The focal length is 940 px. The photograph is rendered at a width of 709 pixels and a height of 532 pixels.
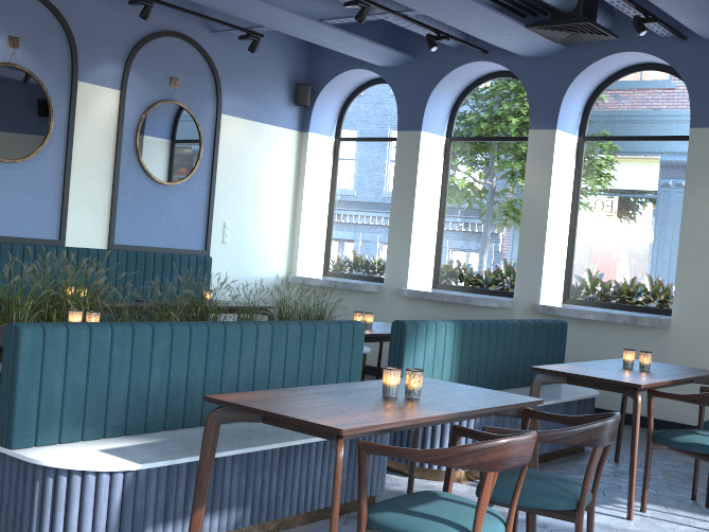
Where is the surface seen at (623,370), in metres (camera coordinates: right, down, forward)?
(1.69, 0.65, 5.86)

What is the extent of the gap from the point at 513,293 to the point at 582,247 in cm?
89

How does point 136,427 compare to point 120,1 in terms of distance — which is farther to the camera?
point 120,1

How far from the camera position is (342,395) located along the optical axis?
3879 millimetres

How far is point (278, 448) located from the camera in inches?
170

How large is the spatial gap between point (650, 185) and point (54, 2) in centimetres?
574

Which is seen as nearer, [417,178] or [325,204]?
[417,178]

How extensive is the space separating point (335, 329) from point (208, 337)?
0.93 m

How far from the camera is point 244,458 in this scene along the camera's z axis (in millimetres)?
4156

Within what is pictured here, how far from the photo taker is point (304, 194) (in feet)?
36.3

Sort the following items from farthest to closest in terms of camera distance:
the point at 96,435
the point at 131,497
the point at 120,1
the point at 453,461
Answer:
the point at 120,1 > the point at 96,435 > the point at 131,497 > the point at 453,461

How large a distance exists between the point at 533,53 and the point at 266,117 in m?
3.18

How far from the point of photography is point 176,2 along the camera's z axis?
31.3ft

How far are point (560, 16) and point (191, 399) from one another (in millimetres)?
5366

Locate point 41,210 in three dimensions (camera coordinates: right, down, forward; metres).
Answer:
(-2.82, -0.50, 8.54)

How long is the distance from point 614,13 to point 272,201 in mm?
4274

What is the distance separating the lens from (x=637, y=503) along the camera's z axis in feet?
18.2

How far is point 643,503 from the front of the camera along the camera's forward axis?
536cm

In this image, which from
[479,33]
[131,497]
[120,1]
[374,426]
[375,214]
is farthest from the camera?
[375,214]

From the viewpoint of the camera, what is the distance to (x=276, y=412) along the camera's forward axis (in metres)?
3.36

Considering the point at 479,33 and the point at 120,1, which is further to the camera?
the point at 120,1

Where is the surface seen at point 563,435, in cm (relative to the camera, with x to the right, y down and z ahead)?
(81, 65, 361)

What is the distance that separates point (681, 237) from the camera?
821cm
